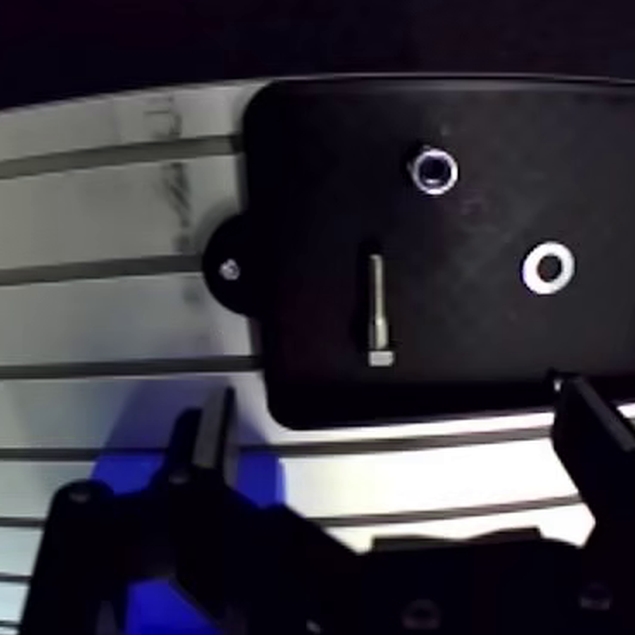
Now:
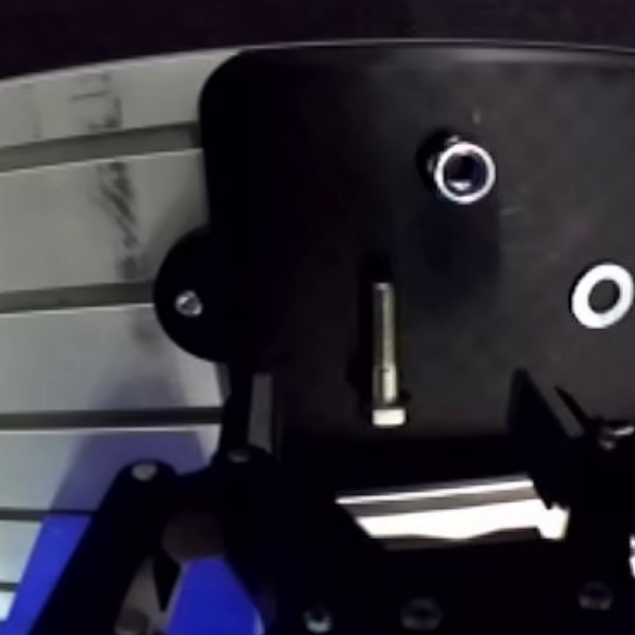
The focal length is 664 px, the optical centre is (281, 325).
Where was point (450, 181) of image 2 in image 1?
[424, 178]
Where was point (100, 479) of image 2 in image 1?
[154, 420]
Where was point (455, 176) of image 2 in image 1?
[428, 175]
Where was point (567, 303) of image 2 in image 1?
[519, 274]
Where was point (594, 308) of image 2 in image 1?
[542, 278]
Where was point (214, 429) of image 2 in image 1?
[244, 375]
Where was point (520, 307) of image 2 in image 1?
[482, 276]
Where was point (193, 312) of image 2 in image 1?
[233, 276]
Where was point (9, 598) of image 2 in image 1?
hidden
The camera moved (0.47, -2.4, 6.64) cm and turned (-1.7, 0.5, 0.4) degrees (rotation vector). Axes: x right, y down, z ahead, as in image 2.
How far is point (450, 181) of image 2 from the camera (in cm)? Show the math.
In image 1: (424, 178)
Lens distortion: too large to triangulate
Depth by eye ≈ 18.4 cm
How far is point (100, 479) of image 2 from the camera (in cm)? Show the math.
In image 1: (154, 420)
Lens distortion: too large to triangulate
Depth by eye ≈ 25.1 cm
